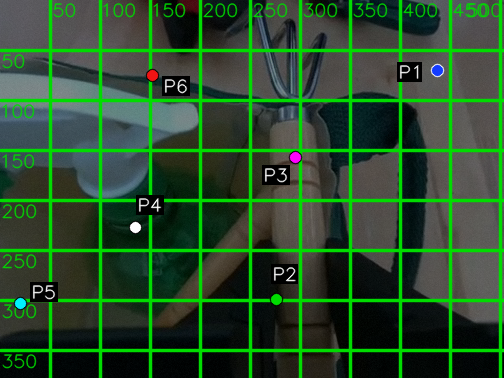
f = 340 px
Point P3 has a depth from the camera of 11 cm.
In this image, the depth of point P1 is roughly 33 cm.
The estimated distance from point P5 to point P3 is 21 cm.
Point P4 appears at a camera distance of 16 cm.
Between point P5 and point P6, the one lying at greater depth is point P6.
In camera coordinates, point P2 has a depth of 9 cm.
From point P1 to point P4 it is 33 cm.
